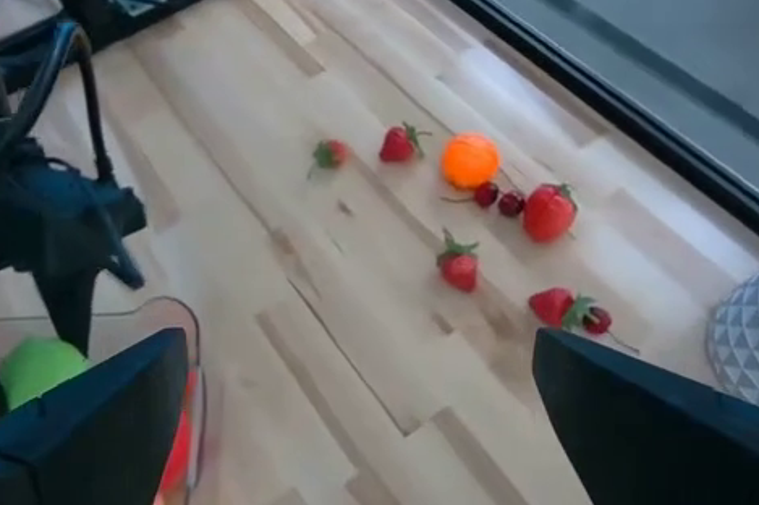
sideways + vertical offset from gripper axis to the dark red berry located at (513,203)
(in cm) Right by 15.9cm, down by 6.5cm
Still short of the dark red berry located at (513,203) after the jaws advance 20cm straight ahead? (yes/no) Yes
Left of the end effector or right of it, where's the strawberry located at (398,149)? Right
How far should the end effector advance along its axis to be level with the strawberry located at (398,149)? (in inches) 16.5in
